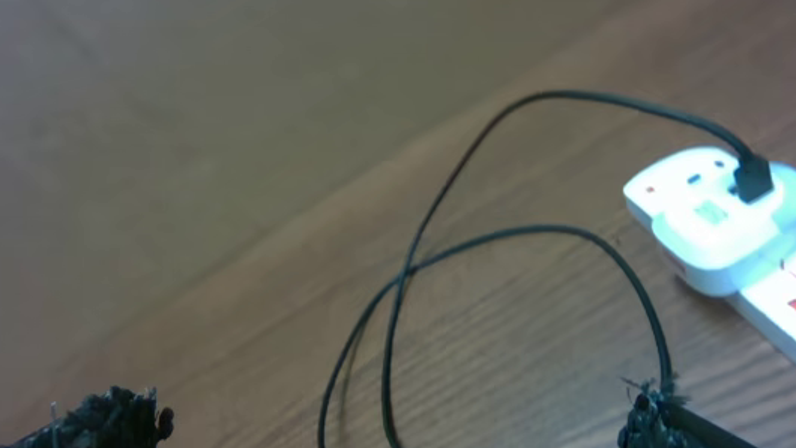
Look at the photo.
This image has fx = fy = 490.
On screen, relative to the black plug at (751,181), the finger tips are lower.
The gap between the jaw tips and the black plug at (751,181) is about 22.7 cm.
